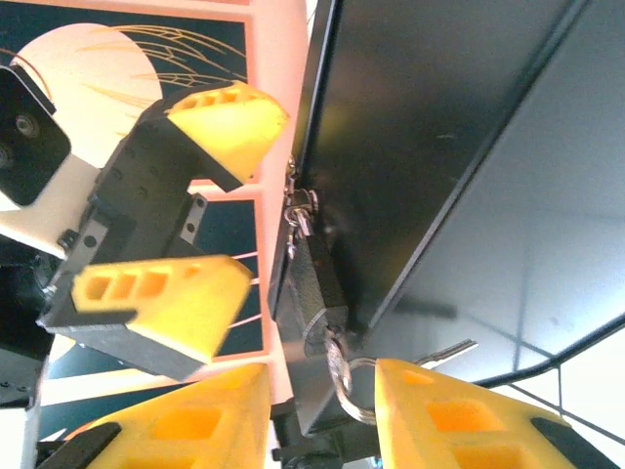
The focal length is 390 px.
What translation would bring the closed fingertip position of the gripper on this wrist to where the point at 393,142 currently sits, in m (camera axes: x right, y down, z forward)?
(0.018, -0.058, 0.003)

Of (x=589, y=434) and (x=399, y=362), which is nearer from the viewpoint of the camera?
(x=399, y=362)

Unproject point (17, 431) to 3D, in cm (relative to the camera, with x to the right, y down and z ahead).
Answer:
(-21.7, 14.2, 28.2)

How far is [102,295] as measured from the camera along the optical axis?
0.141 m

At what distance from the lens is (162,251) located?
0.680ft

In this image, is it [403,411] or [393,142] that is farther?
[393,142]

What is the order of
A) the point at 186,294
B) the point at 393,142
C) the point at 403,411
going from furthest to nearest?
1. the point at 186,294
2. the point at 393,142
3. the point at 403,411

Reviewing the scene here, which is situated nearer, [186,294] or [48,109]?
[186,294]

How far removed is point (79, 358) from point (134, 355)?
674 millimetres

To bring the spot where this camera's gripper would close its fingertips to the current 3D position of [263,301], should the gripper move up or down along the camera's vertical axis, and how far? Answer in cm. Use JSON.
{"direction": "down", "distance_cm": 9.3}

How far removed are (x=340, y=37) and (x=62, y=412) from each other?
81.9 centimetres

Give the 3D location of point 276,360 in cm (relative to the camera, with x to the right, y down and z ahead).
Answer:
(-7.3, 25.1, 79.7)

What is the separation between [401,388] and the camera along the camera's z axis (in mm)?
74

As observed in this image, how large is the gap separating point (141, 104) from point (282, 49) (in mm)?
296

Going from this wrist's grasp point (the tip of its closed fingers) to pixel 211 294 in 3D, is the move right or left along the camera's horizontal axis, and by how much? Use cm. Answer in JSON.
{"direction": "left", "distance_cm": 3.6}

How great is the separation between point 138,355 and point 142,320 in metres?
0.026

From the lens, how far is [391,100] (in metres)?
0.094

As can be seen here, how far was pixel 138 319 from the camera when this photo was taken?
12.4cm

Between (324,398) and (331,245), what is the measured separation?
0.223ft

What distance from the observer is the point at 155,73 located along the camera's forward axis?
71.6cm

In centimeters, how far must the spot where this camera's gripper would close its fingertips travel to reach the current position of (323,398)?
7.8

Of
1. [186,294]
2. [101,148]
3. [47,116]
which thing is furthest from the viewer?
[101,148]

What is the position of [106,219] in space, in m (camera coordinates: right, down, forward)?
(-0.101, -0.009, 0.188)

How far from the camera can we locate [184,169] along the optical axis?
0.745 ft

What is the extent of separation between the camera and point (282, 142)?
775mm

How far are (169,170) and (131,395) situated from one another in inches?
25.55

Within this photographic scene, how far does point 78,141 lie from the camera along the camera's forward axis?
68.3 cm
